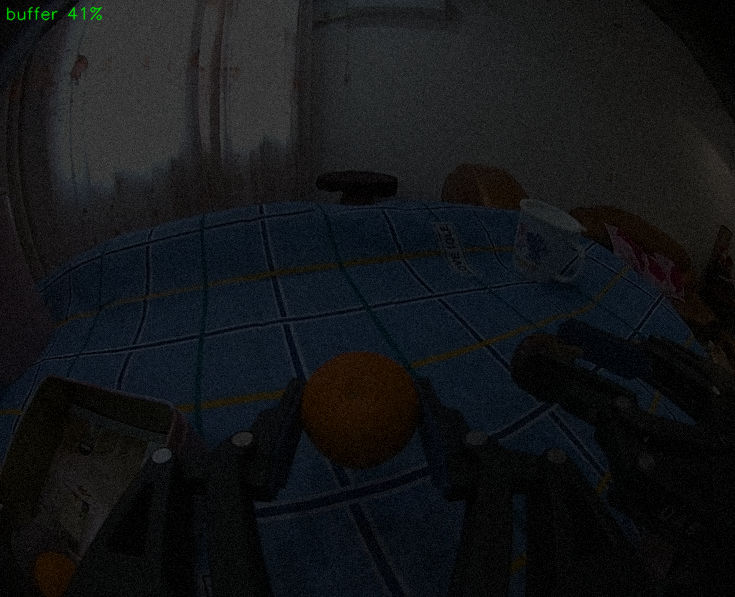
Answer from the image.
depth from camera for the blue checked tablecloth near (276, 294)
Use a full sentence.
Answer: In camera coordinates, the blue checked tablecloth near (276, 294) has a depth of 0.271 metres.
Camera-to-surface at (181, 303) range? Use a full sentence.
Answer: The surface at (181, 303) is at a depth of 0.252 metres.
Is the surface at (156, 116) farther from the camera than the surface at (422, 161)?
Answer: no
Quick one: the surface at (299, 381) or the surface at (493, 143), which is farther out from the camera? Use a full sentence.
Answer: Of the surface at (493, 143) and the surface at (299, 381), the more remote from the camera is the surface at (493, 143).
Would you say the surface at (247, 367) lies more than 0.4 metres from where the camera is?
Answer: no
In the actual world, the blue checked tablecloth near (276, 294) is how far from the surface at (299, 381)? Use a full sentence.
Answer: The vector from the blue checked tablecloth near (276, 294) to the surface at (299, 381) has a length of 0.179 metres.
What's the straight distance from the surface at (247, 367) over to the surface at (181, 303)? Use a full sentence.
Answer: Going straight from the surface at (247, 367) to the surface at (181, 303) covers 0.129 metres.
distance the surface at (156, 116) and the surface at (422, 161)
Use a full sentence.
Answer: In the real scene, the surface at (156, 116) and the surface at (422, 161) are separated by 1.989 metres, point to point.
